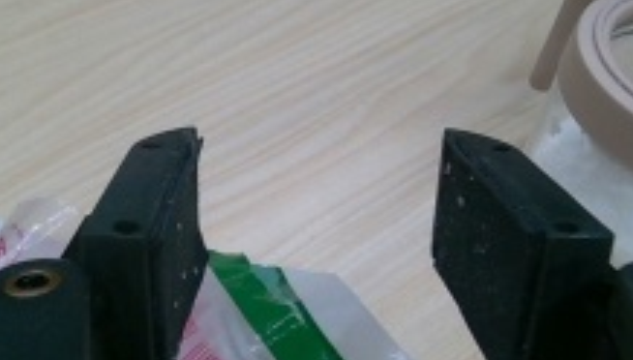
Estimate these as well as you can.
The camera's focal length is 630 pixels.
Estimate the camera's range to the point at (152,338). I need it in centimetres. Use a full sentence.
The estimated depth of the point at (152,338) from the camera is 7.8cm.
Estimate the camera's range to the point at (495,317). I need it in centimetres. Use a full sentence.
The estimated depth of the point at (495,317) from the camera is 9.1cm.
Estimate the camera's range to the point at (625,161). I need it in centimetres. Use a full sentence.
The estimated depth of the point at (625,161) from the camera is 17.5cm.
